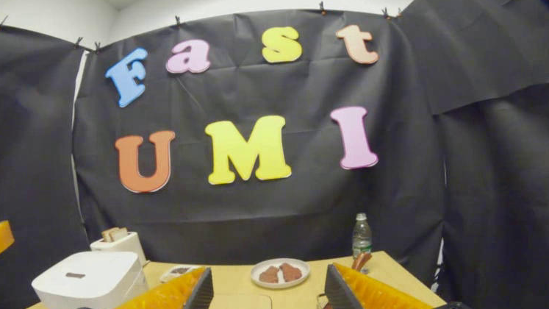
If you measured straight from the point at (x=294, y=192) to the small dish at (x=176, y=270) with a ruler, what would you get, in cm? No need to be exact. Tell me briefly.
60 cm
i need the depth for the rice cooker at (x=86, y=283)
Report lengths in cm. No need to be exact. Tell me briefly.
Maybe 26 cm.
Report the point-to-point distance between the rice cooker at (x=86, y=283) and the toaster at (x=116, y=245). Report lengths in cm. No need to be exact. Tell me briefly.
approx 42 cm
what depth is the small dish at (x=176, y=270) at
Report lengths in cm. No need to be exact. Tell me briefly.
73 cm, roughly.
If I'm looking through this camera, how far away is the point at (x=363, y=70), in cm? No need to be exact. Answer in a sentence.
Its depth is about 105 cm.
